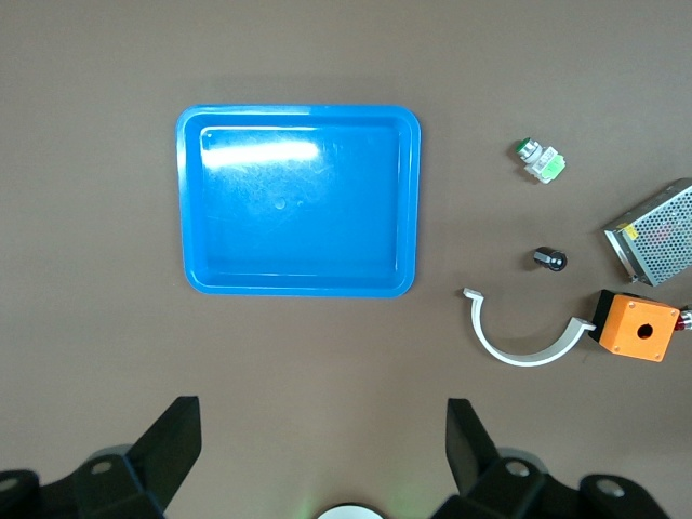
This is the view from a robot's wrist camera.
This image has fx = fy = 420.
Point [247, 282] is 17 millimeters above the table.
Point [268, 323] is 0 millimeters above the table.
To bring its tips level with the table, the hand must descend 464 millimeters.
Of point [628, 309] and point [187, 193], point [628, 309] is higher.
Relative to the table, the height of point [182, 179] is 30 millimeters.
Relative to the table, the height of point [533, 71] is 0 millimeters.
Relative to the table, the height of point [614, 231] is 25 millimeters.
